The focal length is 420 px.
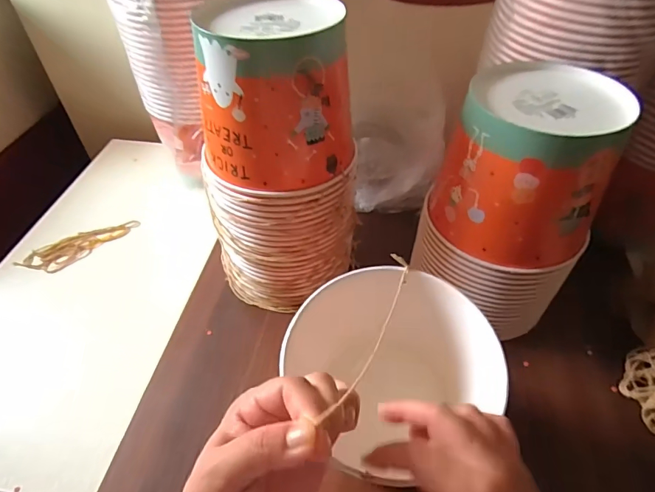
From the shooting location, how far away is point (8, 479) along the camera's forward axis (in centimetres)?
38.6

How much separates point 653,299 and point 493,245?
0.24 m

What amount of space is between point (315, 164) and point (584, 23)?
0.879 ft

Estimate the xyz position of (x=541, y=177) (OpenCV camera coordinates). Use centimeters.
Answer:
(17.0, -5.4, 34.1)

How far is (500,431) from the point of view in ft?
0.85

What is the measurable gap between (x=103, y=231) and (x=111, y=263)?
0.202ft

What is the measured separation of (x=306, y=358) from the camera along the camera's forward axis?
1.100 feet

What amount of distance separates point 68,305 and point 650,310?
717mm

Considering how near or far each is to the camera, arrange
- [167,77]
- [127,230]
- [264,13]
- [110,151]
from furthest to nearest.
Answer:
[110,151] → [127,230] → [167,77] → [264,13]

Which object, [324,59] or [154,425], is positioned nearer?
[324,59]

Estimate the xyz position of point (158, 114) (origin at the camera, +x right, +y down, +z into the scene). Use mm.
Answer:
(-235, -182, 585)

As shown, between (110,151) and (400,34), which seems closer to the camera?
(110,151)

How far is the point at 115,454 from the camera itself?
39.8 cm

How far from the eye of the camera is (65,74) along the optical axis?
85.0 centimetres

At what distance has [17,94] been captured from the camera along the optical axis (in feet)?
3.26

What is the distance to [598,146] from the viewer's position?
1.072ft

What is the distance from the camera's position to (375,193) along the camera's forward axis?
0.60 meters

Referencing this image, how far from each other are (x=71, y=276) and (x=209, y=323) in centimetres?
23.2

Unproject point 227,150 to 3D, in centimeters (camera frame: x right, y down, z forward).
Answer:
(-9.3, -8.9, 39.0)

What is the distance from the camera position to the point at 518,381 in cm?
45.0

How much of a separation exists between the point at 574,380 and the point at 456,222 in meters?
0.22

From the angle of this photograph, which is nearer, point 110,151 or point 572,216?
point 572,216

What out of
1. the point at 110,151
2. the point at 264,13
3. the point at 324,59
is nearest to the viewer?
the point at 324,59
